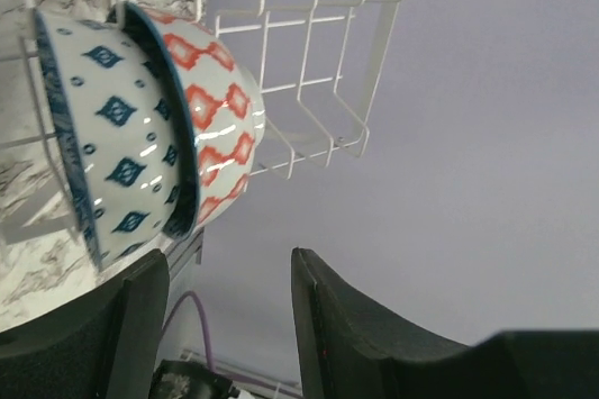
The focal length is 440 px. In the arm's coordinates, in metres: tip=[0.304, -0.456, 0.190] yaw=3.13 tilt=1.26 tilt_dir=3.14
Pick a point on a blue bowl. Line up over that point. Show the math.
Blue bowl: pixel (118, 147)
Spot straight below the gripper: (99, 222)
Error right in the image: about 0.020 m
Error up in the image: about 0.019 m
Image right, in the arm's axes = (cos(yaw), sin(yaw)) = (cos(3.13), sin(3.13)) = (-1.000, 0.012)
Image up, in the arm's axes = (-sin(yaw), cos(yaw)) = (-0.012, -1.000)
Move = error right * image right + error up * image up = 0.020 * (-1.000, 0.012) + 0.019 * (-0.012, -1.000) = (-0.020, -0.019) m
Goal = tip + move = (0.304, -0.456) + (-0.020, -0.019) = (0.284, -0.475) m
Distance to move = sqrt((-0.020)^2 + (-0.019)^2) = 0.028 m
Lined up before the move (within 0.02 m)? 0.028 >= 0.02, so no
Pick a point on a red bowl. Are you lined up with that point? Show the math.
Red bowl: pixel (218, 107)
Spot straight below the gripper: (99, 222)
Error right in the image: about 0.056 m
Error up in the image: about 0.017 m
Image right, in the arm's axes = (cos(yaw), sin(yaw)) = (cos(3.13), sin(3.13)) = (-1.000, 0.012)
Image up, in the arm's axes = (-sin(yaw), cos(yaw)) = (-0.012, -1.000)
Move = error right * image right + error up * image up = 0.056 * (-1.000, 0.012) + 0.017 * (-0.012, -1.000) = (-0.056, -0.016) m
Goal = tip + move = (0.304, -0.456) + (-0.056, -0.016) = (0.248, -0.472) m
Distance to move = sqrt((-0.056)^2 + (-0.016)^2) = 0.058 m
Lined up (within 0.02 m)? 0.058 >= 0.02, so no
